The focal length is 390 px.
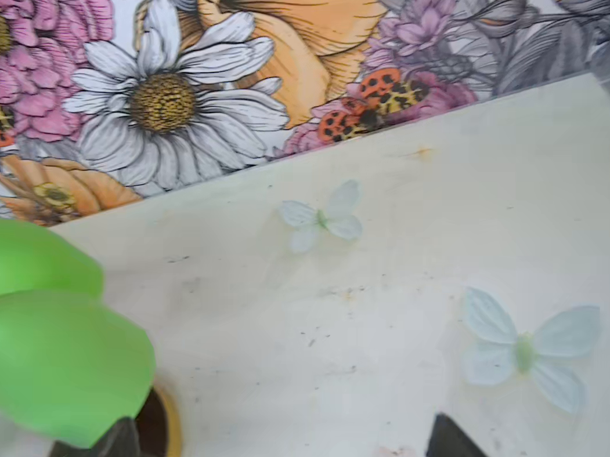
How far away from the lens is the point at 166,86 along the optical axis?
0.487 m

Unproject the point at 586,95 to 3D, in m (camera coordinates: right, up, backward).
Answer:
(0.314, 0.140, -0.454)

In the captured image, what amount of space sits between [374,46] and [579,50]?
0.800 ft

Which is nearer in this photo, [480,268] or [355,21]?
[480,268]

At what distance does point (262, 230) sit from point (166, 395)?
209 millimetres

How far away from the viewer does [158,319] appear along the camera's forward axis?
481 mm

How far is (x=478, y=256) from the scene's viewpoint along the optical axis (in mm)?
396

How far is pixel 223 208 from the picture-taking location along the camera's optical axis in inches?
21.53

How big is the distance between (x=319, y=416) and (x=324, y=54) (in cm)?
37.0

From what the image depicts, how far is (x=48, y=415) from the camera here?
0.752 feet

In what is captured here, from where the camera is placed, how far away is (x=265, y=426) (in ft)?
1.229

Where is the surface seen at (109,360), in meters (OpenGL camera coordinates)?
(-0.126, -0.079, -0.246)

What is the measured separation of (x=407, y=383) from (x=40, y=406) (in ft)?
0.923

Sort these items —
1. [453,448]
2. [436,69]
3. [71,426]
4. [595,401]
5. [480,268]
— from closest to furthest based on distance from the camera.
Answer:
[453,448], [71,426], [595,401], [480,268], [436,69]

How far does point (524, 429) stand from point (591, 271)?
14.3cm

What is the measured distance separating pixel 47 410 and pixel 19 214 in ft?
1.945

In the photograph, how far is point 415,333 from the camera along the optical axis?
377 mm

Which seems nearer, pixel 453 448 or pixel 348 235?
pixel 453 448

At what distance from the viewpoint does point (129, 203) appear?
625 mm

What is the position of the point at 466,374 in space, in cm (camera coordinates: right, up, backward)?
(13.7, -11.7, -34.6)

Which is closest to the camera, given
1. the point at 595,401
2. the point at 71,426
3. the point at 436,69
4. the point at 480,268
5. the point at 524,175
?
the point at 71,426

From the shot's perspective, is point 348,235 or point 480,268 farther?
point 348,235

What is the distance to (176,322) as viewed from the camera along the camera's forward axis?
0.470 metres
